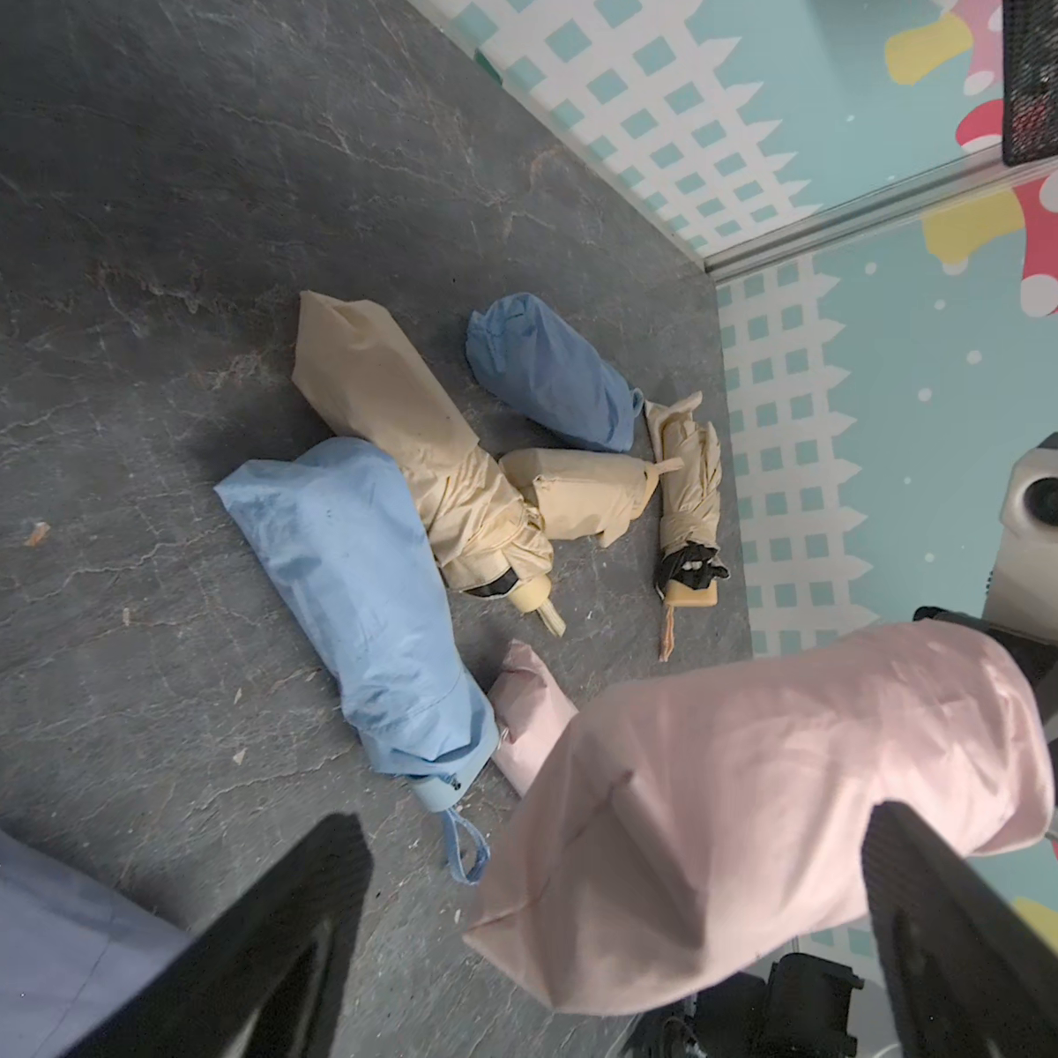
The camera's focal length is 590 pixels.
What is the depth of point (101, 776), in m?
0.21
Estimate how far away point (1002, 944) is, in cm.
6.6
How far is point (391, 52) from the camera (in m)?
0.37
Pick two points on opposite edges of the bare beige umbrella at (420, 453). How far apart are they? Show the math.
Real span ≈ 26.2 cm
Edges: (301, 295), (556, 634)
Apparent span = √((556 − 301)² + (634 − 295)²) = 424 px
